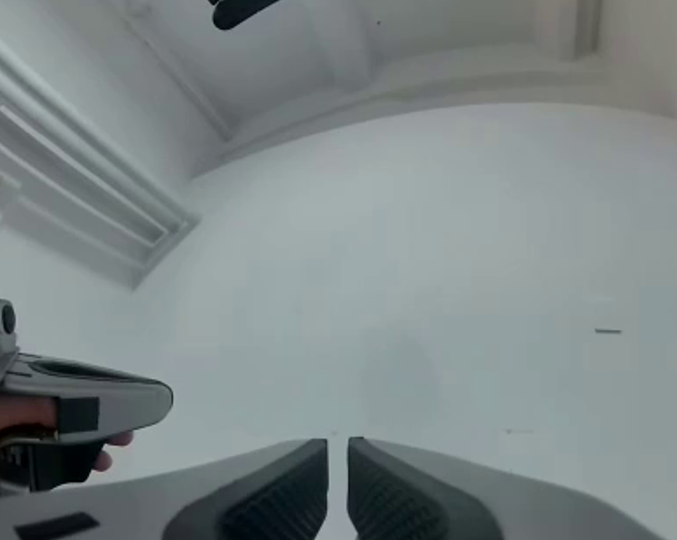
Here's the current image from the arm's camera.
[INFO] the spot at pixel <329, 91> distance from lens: 1821 mm
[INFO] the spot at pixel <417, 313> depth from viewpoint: 751 mm
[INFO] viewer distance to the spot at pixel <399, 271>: 837 mm
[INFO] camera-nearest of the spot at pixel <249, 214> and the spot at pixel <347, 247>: the spot at pixel <347, 247>
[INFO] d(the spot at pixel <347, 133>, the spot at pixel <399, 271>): 835 mm
